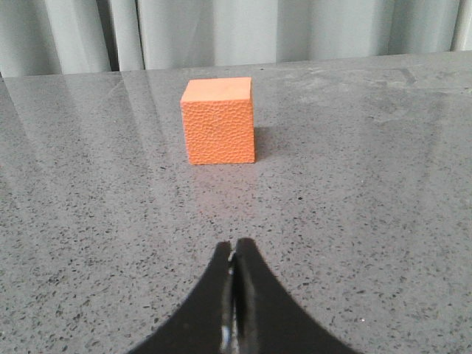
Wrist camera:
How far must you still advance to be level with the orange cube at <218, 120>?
19.8 centimetres

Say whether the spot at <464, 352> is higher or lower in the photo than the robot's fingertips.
Lower

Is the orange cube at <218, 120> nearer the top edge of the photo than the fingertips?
Yes

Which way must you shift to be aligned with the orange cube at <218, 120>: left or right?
Left

